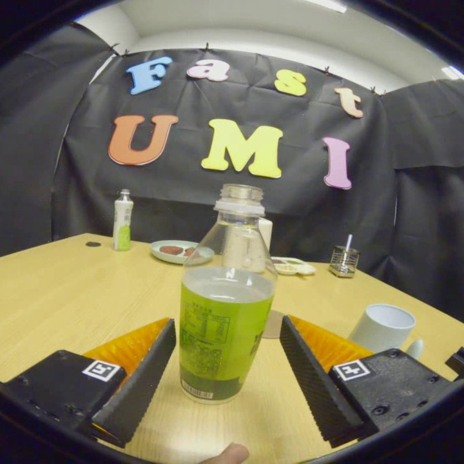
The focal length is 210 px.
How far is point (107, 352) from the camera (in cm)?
8.2
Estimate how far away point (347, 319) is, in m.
0.31
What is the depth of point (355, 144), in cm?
83.1
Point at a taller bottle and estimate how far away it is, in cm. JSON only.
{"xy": [229, 279], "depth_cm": 11.0}
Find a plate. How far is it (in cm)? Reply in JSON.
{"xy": [174, 258], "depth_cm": 54.8}
